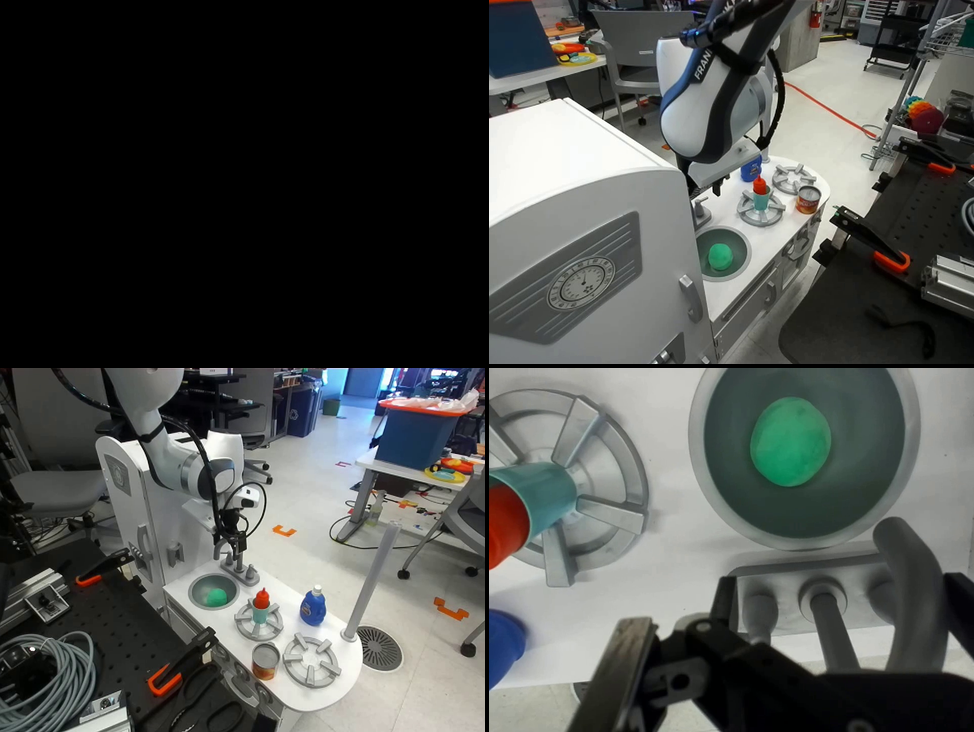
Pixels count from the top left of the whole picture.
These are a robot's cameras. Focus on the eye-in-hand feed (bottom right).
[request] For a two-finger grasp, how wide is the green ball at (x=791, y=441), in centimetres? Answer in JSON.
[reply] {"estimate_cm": 6.5}
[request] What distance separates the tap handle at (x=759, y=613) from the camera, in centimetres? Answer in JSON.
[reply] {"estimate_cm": 29.3}
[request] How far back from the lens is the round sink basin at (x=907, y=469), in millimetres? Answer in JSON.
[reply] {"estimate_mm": 275}
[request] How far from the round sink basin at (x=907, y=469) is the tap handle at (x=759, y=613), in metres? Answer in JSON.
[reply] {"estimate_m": 0.157}
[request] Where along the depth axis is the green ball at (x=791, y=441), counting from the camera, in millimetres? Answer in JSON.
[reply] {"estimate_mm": 290}
